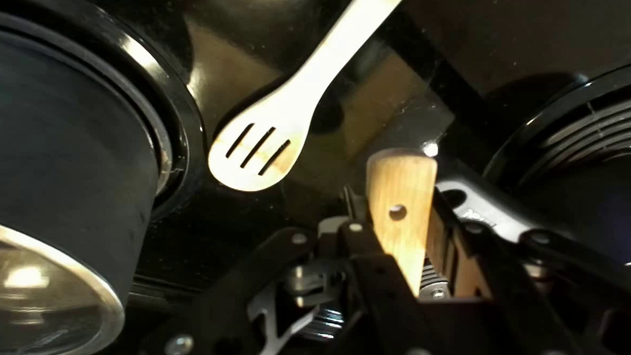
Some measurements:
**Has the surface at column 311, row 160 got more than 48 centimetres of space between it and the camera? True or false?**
False

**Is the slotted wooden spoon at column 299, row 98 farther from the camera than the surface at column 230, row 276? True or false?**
True

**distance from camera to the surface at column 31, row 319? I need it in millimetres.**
Depth: 227 millimetres.

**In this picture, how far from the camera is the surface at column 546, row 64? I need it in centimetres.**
Roughly 26.6 centimetres from the viewpoint.

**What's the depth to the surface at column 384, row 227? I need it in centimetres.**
Looks like 15.6 centimetres.

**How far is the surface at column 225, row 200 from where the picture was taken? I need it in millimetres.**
Roughly 346 millimetres from the viewpoint.

